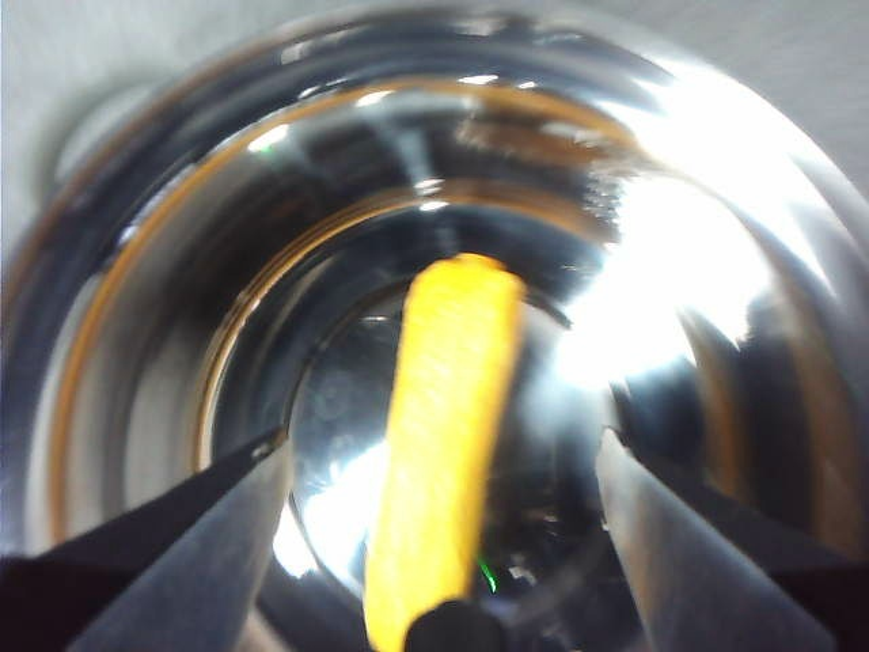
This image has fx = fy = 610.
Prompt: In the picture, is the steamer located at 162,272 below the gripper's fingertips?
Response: No.

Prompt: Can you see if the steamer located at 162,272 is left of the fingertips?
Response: Yes

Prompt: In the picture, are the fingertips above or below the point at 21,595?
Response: In the picture, the fingertips are above the point at 21,595.

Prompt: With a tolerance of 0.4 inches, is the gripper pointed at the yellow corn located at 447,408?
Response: No

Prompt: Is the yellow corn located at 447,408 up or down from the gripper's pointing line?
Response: For pointing at the yellow corn located at 447,408, the required vertical shift in the end effector's frame is down.

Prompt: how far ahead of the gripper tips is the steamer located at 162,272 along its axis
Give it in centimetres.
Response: Depth-wise, along the approach, the steamer located at 162,272 lies in front of the fingers by 7.3 centimetres.

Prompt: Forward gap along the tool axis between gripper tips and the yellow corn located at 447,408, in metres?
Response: Along where the gripper points, the separation between its tips and the yellow corn located at 447,408 is 0.057 metres.

